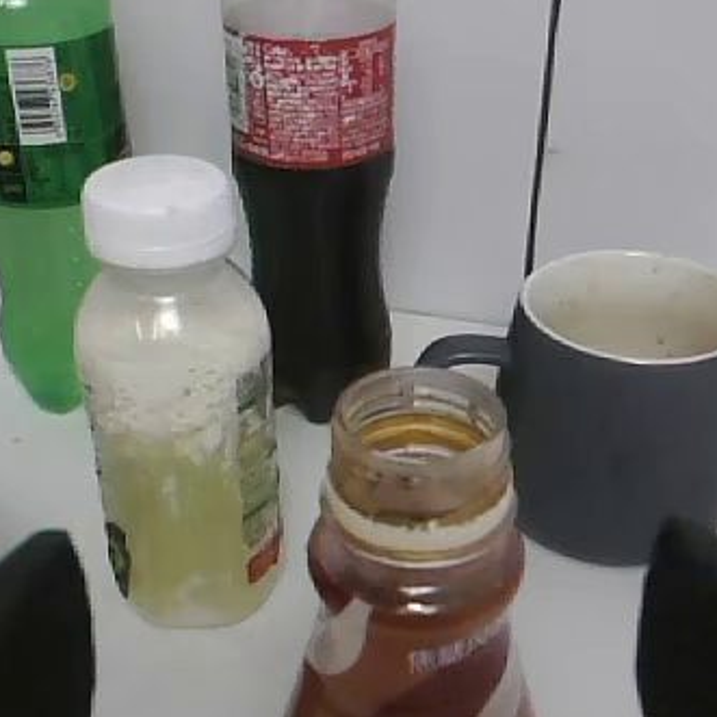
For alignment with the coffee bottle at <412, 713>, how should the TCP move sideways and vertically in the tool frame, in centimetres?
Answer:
0.7 centimeters right; 4.7 centimeters down
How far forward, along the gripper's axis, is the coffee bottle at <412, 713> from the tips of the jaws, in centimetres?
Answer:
3.7 centimeters
